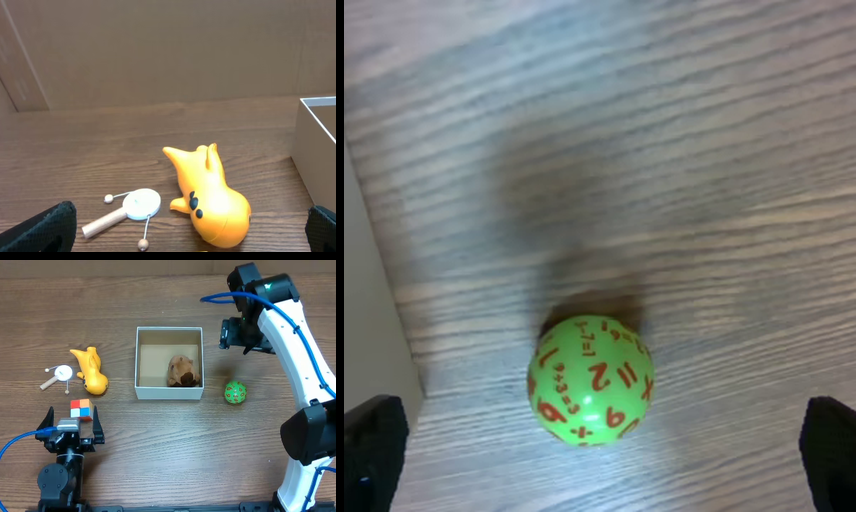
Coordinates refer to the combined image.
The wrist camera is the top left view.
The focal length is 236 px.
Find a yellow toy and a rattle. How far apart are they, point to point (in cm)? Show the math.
Yellow toy: pixel (211, 198), depth ~ 24.1 cm
Rattle: pixel (131, 210), depth ~ 30.0 cm
Offset across the image ~ 10.3 cm
Depth offset = 30.0 - 24.1 = 5.9 cm
Straight-line distance = sqrt(offset across the image**2 + depth offset**2) = sqrt(10.3**2 + 5.9**2) = 11.9 cm
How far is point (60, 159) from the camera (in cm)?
43.5
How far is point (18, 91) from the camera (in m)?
0.613
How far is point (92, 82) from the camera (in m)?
0.593
